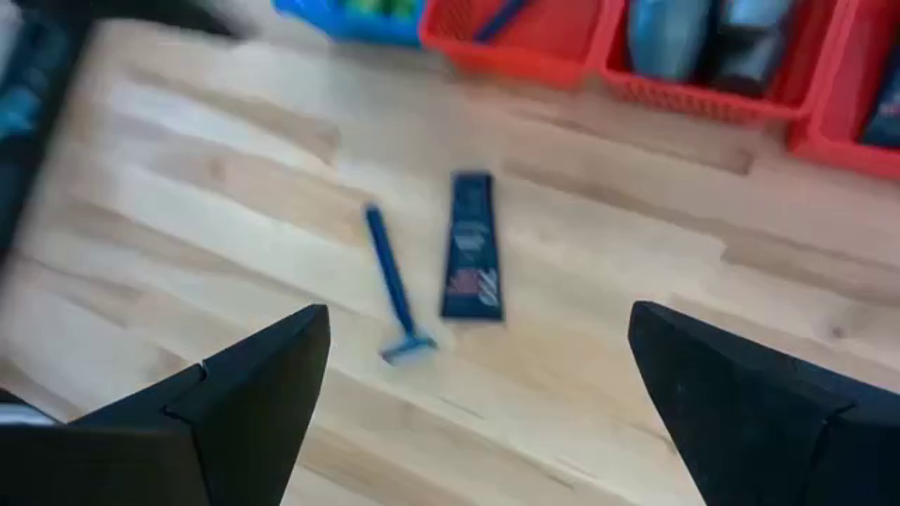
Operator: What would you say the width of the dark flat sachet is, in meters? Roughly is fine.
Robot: 0.03 m
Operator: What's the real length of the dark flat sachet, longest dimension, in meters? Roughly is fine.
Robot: 0.10 m
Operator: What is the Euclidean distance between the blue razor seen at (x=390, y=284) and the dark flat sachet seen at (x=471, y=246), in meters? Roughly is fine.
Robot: 0.07 m
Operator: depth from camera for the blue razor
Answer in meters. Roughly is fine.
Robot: 0.33 m
